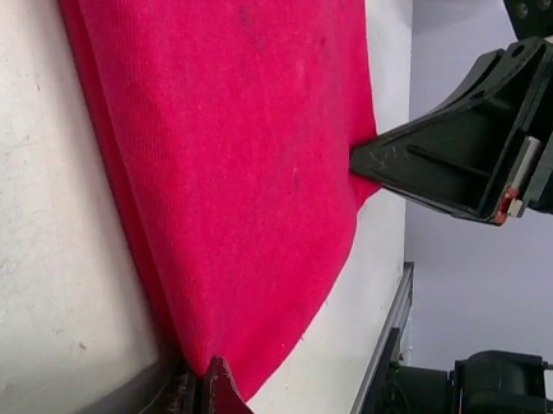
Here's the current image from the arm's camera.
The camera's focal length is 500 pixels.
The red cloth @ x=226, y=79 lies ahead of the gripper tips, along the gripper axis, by 5.4 centimetres.
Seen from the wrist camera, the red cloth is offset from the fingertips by 0.7 centimetres right.
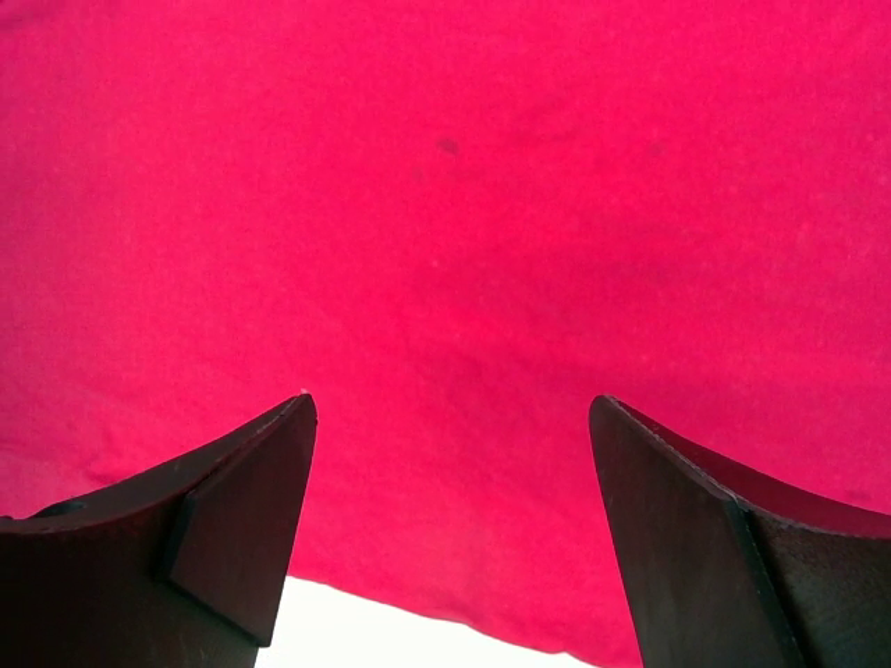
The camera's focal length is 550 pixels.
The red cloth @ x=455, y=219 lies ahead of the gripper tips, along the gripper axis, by 13.7 centimetres.
